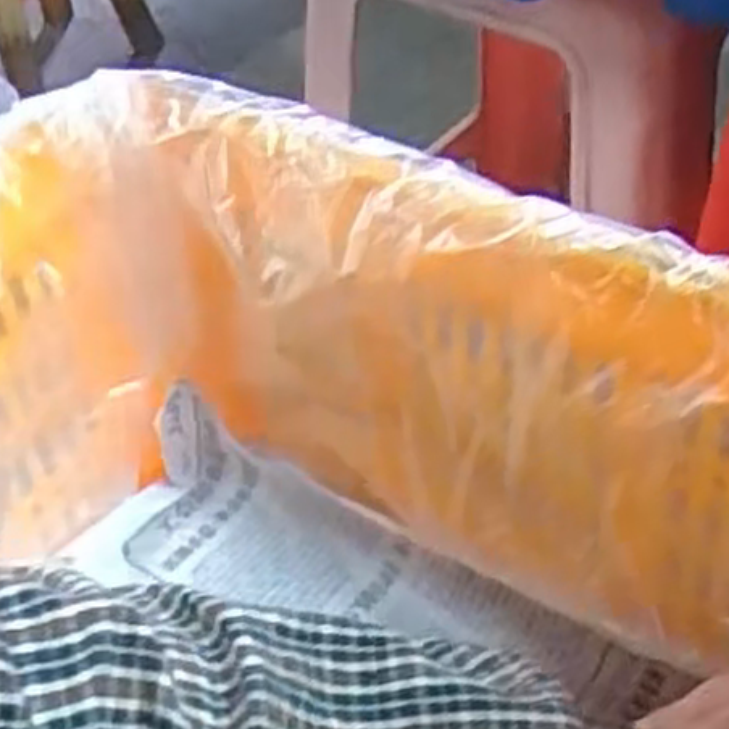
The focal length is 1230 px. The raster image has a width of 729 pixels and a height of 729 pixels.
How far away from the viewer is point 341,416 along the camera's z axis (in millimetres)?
497

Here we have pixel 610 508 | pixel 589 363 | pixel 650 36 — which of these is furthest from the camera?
pixel 650 36

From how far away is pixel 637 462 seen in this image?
0.405 m

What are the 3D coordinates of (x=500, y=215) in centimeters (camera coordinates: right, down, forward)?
(4.3, -4.7, 38.6)

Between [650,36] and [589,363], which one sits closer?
[589,363]

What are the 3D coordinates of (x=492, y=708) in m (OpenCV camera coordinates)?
(0.035, 0.092, 0.338)

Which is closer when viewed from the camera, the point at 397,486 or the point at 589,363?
the point at 589,363

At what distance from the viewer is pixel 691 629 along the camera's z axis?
0.438m

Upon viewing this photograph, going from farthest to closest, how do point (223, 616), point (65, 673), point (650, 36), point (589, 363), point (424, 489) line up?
point (650, 36) → point (424, 489) → point (589, 363) → point (223, 616) → point (65, 673)

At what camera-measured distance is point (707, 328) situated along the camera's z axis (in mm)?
358

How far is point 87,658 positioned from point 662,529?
0.675 feet

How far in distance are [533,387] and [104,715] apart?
17.7 cm

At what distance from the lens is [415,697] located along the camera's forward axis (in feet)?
1.121

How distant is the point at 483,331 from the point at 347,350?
63mm

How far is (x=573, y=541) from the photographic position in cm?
44.3

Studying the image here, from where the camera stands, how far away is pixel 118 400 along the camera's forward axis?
518 millimetres

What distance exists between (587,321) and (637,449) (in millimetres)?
50

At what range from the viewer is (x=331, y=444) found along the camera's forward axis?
0.515 metres

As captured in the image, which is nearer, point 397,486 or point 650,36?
point 397,486

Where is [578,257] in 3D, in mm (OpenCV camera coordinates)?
(65, -33, 371)

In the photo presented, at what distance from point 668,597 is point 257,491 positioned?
19.5cm

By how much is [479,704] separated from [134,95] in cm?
24.6

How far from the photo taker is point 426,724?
336 mm
